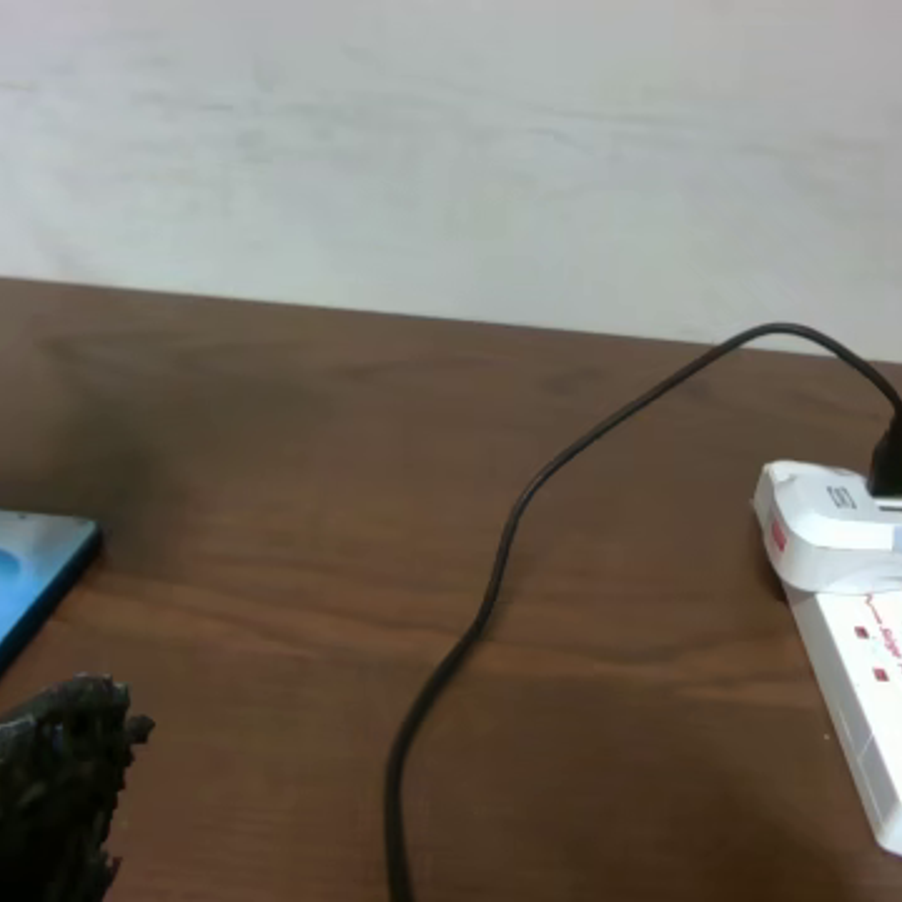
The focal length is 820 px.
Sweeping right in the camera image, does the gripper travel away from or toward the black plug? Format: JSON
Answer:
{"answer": "toward"}
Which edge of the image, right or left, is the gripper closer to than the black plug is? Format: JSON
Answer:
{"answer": "left"}
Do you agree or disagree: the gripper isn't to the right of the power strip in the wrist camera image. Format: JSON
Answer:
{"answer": "agree"}
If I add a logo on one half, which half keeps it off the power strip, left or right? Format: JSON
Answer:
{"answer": "left"}
